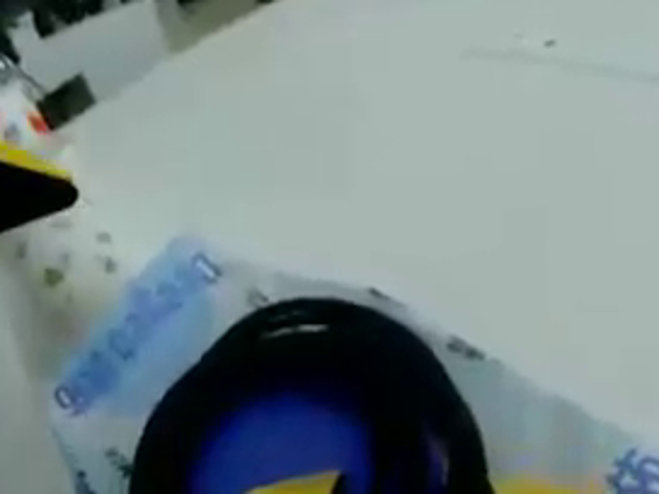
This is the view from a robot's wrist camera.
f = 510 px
(1) I'd like to know the distance between point (500, 335) and the paper cup seen at (66, 257).
[1] 20 millimetres [2] 90 millimetres [3] 43 millimetres [4] 191 millimetres
Solution: [4] 191 millimetres
(2) Camera distance of the paper cup seen at (66, 257)?
[1] 219 millimetres [2] 387 millimetres
Solution: [1] 219 millimetres
(3) closer one? point (551, 3) / point (178, 417)
[1] point (551, 3) [2] point (178, 417)
Solution: [2] point (178, 417)
(4) Depth-wise, point (379, 236) or point (500, 335): which comes first?
[1] point (500, 335) [2] point (379, 236)
Solution: [1] point (500, 335)
(5) Depth of point (207, 478) from the viewer?
[1] 142 millimetres [2] 271 millimetres
Solution: [1] 142 millimetres
(6) How do point (337, 429) and point (451, 6) compare, which is closer to the camera?
[1] point (451, 6) [2] point (337, 429)
Solution: [2] point (337, 429)
